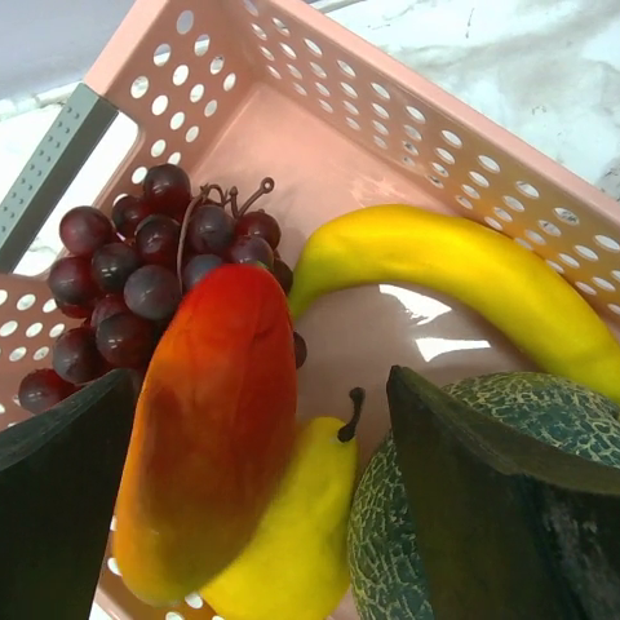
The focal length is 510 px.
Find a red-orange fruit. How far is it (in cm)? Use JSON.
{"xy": [207, 441], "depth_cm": 14.0}
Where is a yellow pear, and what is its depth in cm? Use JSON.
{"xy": [291, 557], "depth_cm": 17.8}
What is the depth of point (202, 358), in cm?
14.3
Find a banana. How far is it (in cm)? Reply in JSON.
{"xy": [472, 277], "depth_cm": 20.1}
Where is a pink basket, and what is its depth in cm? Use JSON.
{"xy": [381, 116], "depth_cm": 19.0}
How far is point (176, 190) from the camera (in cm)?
21.1
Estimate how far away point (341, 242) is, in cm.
21.3
